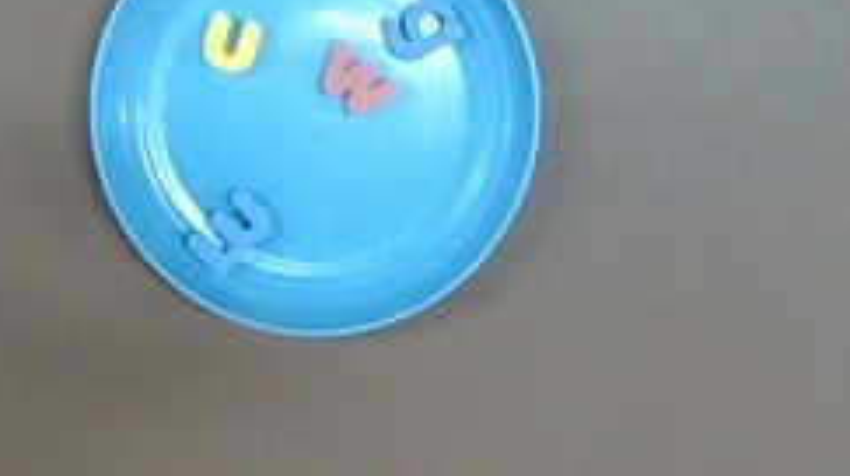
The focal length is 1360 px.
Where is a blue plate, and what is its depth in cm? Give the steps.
Position in the image: (316, 64)
Edge pixels: (92, 112), (540, 112)
Size in pixels = 540 - 92 = 448 px
Real size ≈ 19.7 cm
Depth = focal length · real size / size in pixels = 1360 · 19.7 / 448 = 59.8 cm
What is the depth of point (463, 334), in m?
0.624
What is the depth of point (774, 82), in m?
0.608
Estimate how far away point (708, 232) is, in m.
0.616
